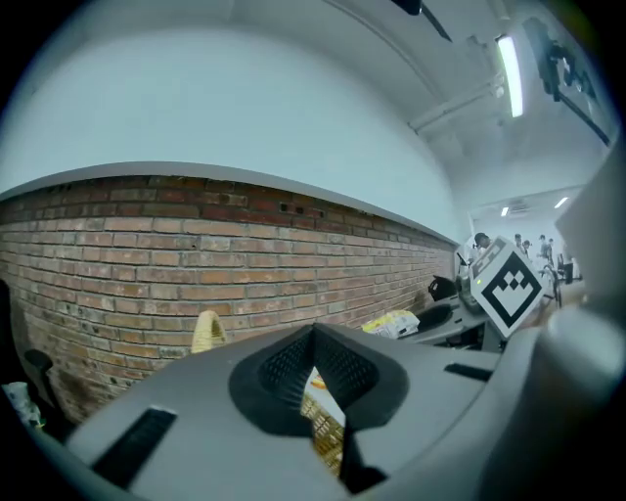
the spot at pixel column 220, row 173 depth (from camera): 42.0 cm.
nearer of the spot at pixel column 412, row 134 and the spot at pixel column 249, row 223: The spot at pixel column 249, row 223.
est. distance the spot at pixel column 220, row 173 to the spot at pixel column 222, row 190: 9.2 cm.
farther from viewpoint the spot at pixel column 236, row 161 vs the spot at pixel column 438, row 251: The spot at pixel column 438, row 251.
